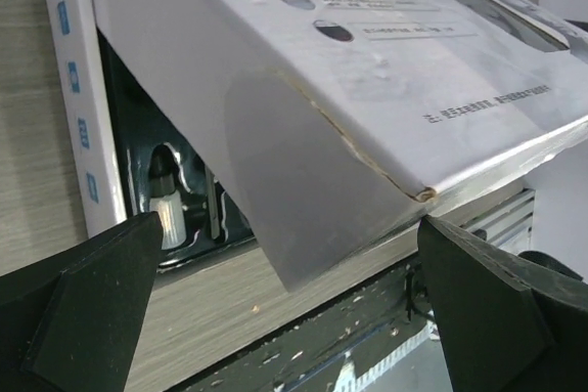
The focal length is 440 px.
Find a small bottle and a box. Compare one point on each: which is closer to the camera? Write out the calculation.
Small bottle: at (161, 199), depth ≈ 24.5 cm
Box: at (369, 86), depth ≈ 12.1 cm
Depths: 12.1 < 24.5
Closer: box
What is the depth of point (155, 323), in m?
0.315
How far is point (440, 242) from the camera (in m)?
0.124
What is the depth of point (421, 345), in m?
0.592
